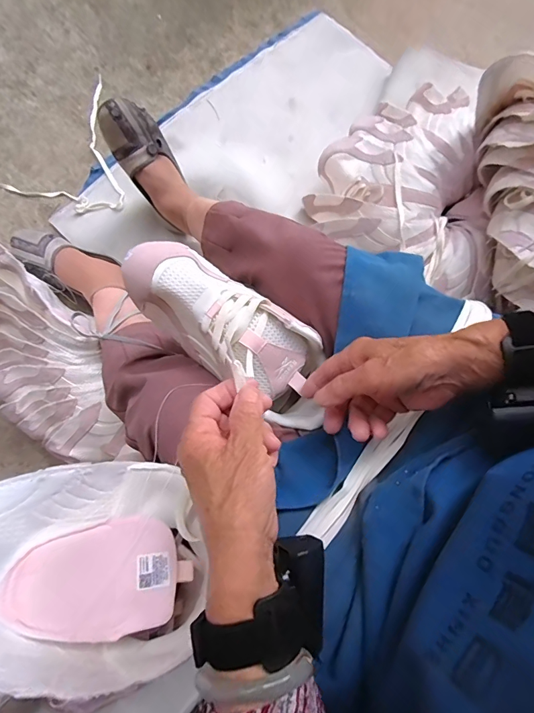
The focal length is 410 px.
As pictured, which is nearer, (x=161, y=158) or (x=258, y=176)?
(x=161, y=158)

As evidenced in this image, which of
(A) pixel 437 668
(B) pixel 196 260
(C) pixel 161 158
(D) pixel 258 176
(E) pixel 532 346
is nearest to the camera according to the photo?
(A) pixel 437 668

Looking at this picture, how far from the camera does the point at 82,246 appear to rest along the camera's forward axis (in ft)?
2.49

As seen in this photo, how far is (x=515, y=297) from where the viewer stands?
1.924ft

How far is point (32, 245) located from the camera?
0.67 m

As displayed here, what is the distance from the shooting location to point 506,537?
0.793 ft

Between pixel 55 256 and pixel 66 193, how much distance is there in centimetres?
20.3

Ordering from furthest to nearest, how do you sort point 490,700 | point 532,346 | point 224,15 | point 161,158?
point 224,15, point 161,158, point 532,346, point 490,700

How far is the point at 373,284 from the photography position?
382mm

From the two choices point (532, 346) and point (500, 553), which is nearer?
point (500, 553)

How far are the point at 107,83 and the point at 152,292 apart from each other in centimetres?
75.3

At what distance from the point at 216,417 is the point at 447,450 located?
0.642 feet

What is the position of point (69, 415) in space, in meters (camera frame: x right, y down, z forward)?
(-0.278, 0.083, 0.571)

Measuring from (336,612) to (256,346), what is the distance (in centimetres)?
23.6

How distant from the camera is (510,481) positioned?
263mm

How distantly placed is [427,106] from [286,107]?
0.945 feet

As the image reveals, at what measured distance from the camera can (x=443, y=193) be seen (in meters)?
0.68

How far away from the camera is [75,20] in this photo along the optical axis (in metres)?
0.90

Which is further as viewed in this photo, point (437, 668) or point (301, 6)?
point (301, 6)

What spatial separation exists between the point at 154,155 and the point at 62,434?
1.486 feet

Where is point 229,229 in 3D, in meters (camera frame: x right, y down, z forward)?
(-0.050, -0.170, 0.543)

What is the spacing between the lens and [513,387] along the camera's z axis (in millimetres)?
296

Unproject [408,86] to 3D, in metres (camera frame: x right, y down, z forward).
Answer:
(0.298, -0.567, 0.854)
